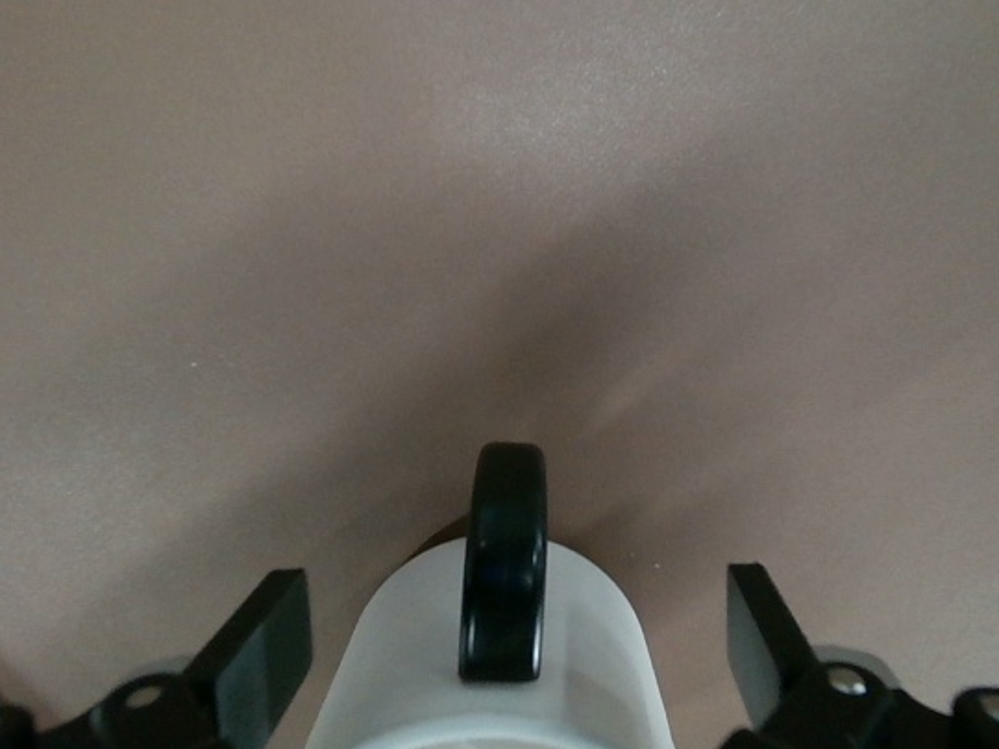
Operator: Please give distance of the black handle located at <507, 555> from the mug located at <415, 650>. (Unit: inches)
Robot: approximately 1.4 in
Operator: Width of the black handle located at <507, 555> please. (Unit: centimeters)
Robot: approximately 1.7 cm
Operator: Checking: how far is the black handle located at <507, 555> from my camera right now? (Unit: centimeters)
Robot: approximately 14.5 cm
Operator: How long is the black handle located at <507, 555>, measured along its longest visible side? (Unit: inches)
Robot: approximately 2.0 in
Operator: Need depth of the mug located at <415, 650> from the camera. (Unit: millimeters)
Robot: approximately 158 mm
